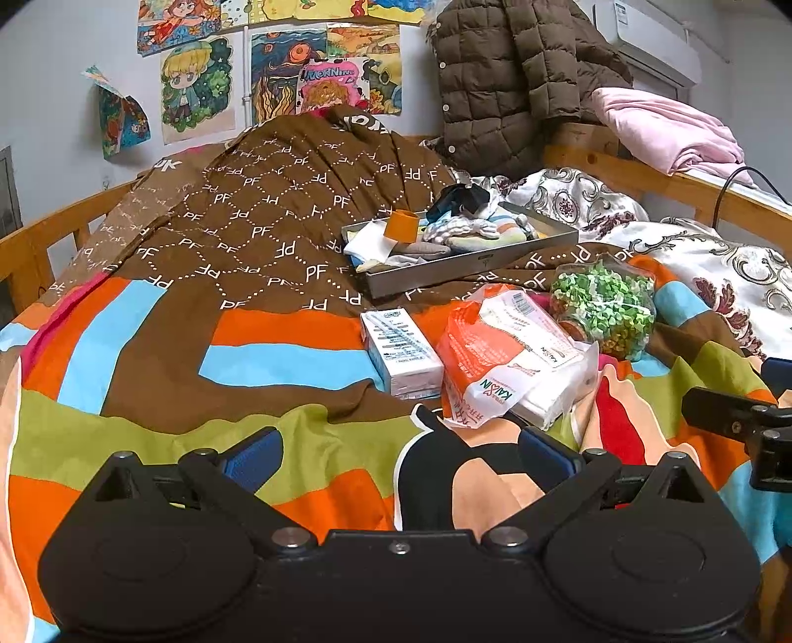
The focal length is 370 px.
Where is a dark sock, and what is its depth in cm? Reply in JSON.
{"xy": [458, 197], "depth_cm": 54.5}
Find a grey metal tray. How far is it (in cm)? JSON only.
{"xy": [475, 263], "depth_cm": 51.7}
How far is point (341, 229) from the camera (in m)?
0.685
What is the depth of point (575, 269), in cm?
42.5
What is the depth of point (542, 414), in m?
0.267
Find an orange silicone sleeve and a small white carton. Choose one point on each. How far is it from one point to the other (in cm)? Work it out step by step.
Orange silicone sleeve: pixel (402, 226), depth ≈ 53.8 cm
Small white carton: pixel (401, 351), depth ≈ 35.4 cm
Difference in the image plane ≈ 18.2 cm
Depth difference = 53.8 - 35.4 = 18.4 cm
Distance = √(difference in the image plane² + depth difference²) = √(18.2² + 18.4²) = 25.9 cm
